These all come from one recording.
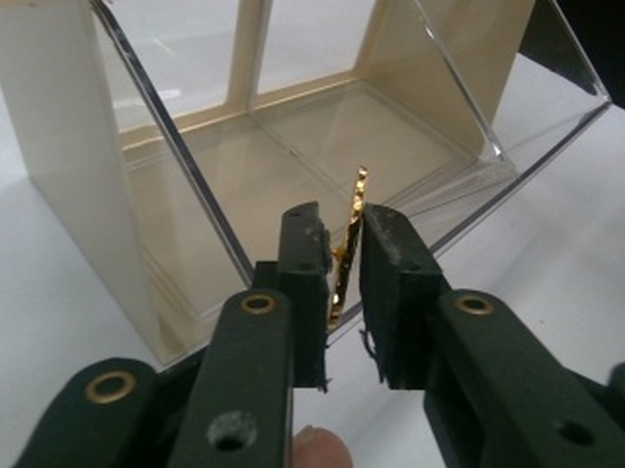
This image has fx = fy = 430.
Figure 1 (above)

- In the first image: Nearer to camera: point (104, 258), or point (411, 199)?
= point (104, 258)
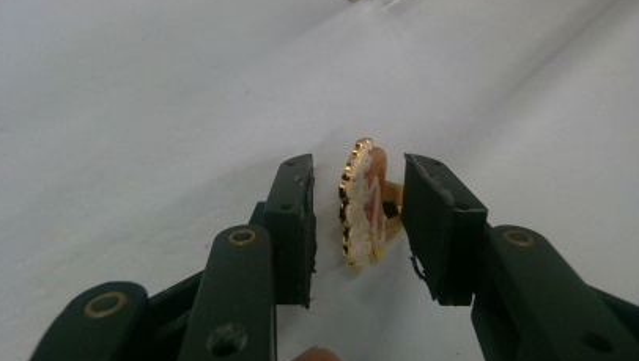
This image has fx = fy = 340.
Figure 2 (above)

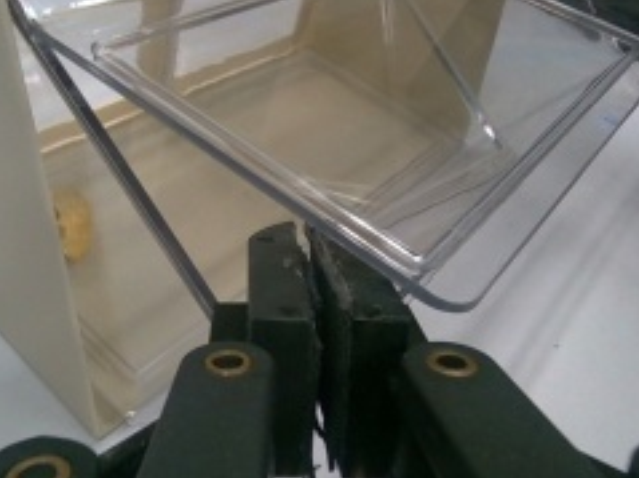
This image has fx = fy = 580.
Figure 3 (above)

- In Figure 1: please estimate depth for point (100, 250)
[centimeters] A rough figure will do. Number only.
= 16
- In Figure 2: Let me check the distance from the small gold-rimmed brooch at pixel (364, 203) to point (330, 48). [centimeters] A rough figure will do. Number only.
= 7
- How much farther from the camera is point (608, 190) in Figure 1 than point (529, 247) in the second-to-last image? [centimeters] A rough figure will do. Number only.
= 27
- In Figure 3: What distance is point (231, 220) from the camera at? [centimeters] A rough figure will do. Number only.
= 25
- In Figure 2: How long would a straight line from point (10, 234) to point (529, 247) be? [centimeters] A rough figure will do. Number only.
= 13
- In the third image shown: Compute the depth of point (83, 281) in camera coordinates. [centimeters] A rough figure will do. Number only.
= 20
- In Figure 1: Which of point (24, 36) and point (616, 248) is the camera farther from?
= point (616, 248)
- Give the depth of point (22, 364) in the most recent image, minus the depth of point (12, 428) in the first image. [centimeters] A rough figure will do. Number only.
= 4
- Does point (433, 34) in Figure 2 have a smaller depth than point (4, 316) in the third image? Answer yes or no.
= Yes
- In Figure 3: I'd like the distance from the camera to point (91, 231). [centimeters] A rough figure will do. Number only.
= 22
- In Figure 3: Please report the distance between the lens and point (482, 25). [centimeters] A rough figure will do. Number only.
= 31
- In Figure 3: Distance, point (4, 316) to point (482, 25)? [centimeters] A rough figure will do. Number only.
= 26
